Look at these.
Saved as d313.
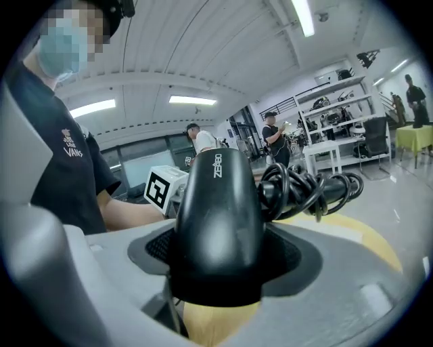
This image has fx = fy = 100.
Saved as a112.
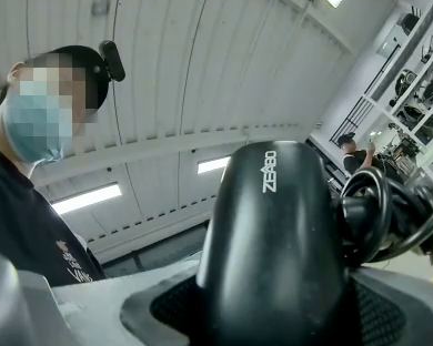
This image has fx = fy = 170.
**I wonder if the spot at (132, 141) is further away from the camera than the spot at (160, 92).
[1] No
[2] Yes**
2

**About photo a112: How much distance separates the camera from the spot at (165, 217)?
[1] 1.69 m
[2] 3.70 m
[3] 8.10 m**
2

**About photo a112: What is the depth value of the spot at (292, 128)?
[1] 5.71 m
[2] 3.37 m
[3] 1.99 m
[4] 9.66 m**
2

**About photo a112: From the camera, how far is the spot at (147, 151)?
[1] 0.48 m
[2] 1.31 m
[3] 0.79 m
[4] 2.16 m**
4

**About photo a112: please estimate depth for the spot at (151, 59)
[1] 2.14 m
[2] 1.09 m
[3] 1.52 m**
3

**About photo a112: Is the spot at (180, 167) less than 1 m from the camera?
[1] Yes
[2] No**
2

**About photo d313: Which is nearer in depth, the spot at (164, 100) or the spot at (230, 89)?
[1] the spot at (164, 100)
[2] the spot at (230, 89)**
1

